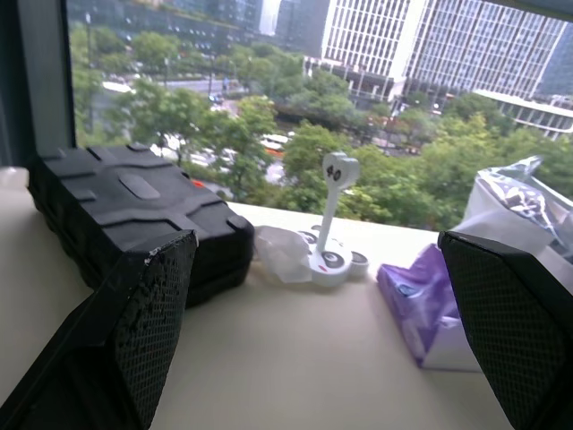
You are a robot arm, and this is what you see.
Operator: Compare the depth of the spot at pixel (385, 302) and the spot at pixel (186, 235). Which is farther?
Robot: The spot at pixel (385, 302)
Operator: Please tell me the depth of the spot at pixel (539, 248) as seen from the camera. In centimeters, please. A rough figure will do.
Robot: Approx. 33 centimeters
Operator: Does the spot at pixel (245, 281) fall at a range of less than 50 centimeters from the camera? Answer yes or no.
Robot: Yes
